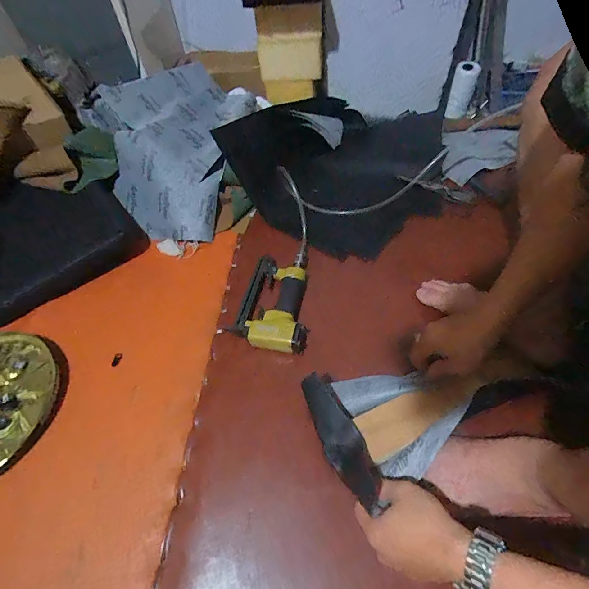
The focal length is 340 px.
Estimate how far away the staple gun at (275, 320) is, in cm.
63.4
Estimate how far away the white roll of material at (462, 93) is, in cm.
95.2
